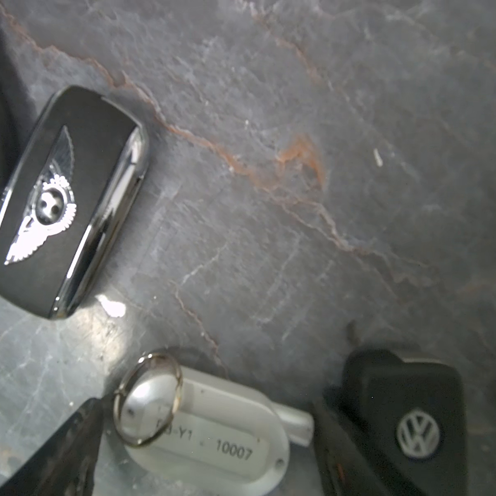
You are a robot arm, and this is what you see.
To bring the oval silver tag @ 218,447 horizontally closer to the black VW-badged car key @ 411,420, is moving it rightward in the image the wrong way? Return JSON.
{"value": "no"}
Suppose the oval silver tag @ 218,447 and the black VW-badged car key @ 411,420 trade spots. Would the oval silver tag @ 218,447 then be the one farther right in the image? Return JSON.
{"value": "yes"}
